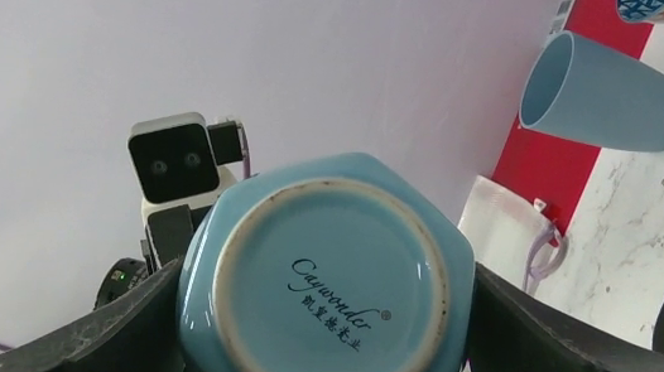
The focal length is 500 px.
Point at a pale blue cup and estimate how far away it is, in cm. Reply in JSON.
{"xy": [593, 95], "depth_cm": 34.8}
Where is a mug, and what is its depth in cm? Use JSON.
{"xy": [327, 281], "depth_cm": 9.8}
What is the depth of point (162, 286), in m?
0.114
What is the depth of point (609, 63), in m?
0.348
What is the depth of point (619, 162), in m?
0.435
